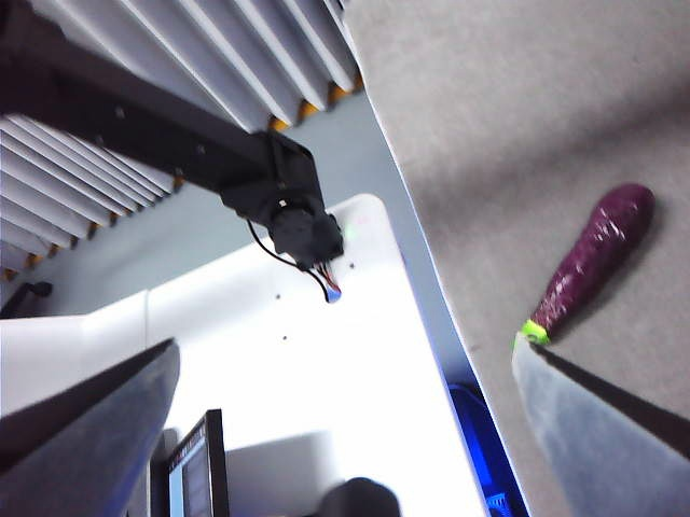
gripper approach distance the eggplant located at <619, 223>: 10.0 in
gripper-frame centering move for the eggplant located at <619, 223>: right by 8.3 in / down by 1.7 in
